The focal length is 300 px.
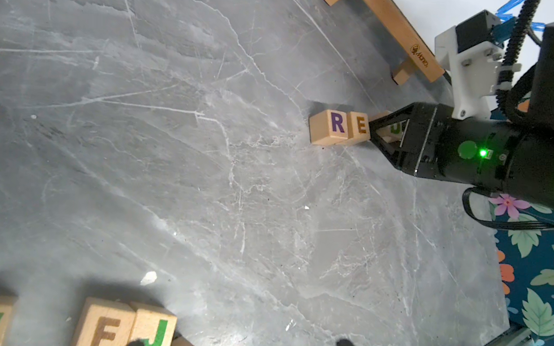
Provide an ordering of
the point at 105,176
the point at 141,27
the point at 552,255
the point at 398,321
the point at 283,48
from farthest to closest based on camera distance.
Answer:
the point at 552,255 → the point at 398,321 → the point at 283,48 → the point at 141,27 → the point at 105,176

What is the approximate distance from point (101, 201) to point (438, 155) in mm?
295

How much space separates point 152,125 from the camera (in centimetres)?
24.2

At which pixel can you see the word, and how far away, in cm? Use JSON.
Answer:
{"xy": [359, 126], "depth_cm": 36.0}

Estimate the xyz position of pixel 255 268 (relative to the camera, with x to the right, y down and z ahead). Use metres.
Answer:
(-0.022, 0.085, 0.280)

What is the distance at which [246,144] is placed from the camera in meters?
0.30

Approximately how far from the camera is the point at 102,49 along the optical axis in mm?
227

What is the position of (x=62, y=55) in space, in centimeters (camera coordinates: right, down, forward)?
(-15.9, -8.2, 20.9)

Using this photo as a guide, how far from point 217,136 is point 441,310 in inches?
16.16

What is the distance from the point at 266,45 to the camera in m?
0.33

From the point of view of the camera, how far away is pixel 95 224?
0.20 metres

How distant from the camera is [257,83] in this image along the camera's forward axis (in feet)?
1.04

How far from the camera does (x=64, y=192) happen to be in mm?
196

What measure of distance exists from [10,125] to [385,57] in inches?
18.22

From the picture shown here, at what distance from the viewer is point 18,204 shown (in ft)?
0.59

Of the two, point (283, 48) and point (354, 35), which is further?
point (354, 35)

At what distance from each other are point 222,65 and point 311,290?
0.769ft

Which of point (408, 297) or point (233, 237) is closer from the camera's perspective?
point (233, 237)
